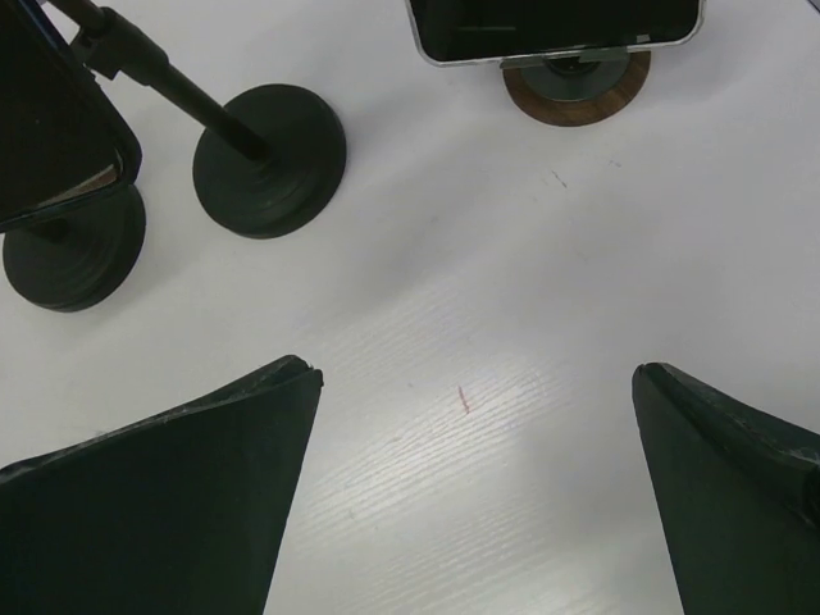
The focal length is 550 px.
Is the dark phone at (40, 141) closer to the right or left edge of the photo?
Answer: left
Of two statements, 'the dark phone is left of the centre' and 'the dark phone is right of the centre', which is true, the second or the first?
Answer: the first
